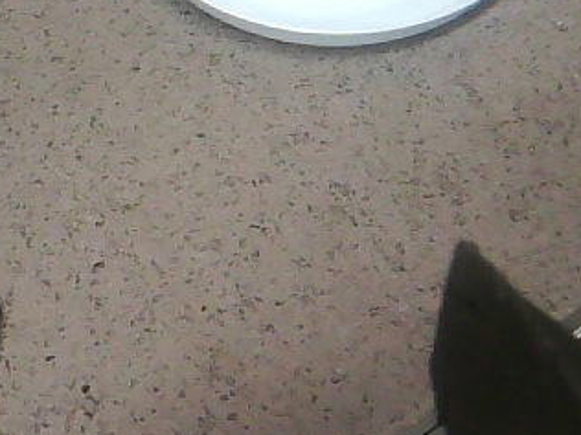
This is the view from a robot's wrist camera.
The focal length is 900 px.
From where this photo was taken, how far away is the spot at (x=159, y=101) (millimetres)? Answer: 333 mm
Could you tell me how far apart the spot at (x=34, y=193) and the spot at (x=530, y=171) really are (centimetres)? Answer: 17.5 cm
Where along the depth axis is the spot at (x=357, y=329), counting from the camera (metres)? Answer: 0.298 m
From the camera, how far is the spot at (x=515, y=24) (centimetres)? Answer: 35.4 cm
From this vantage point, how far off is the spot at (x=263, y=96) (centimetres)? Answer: 33.6 cm
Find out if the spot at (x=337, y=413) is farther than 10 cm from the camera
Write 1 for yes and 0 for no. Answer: 1
